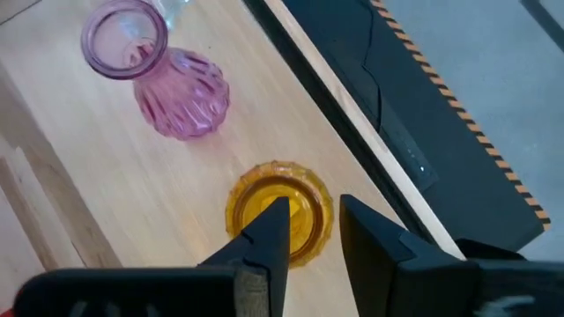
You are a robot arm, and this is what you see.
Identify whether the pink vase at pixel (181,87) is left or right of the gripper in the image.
Left
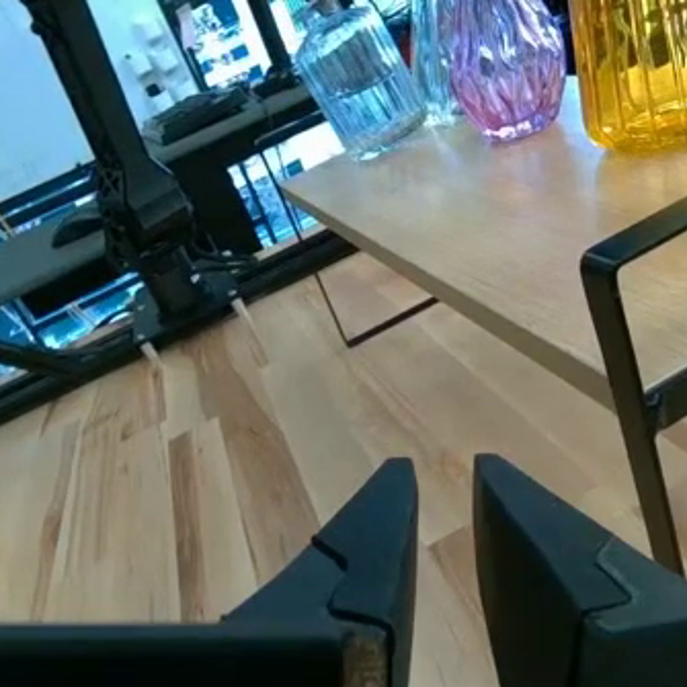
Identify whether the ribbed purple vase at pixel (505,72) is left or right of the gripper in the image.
Right
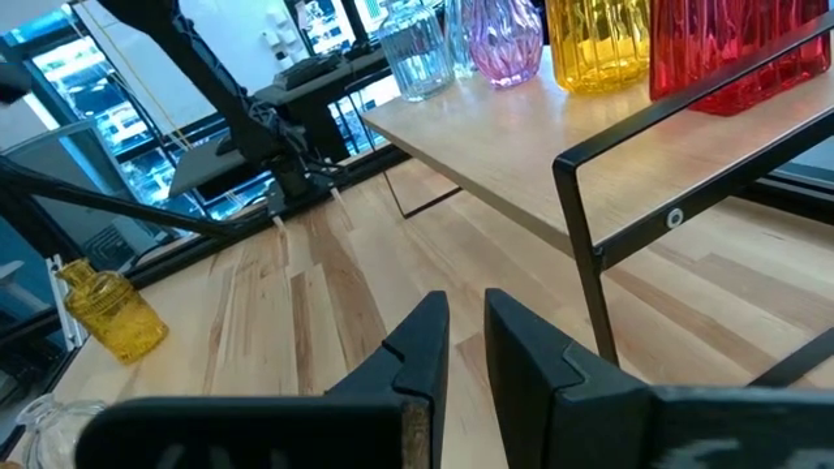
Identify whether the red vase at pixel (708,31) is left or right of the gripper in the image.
Right
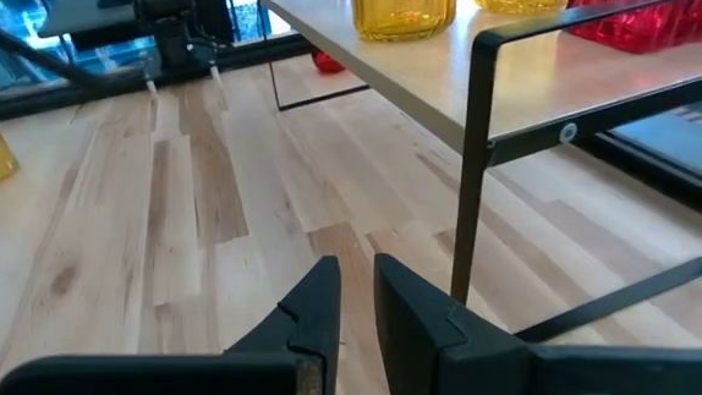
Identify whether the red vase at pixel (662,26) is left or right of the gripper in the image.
Right
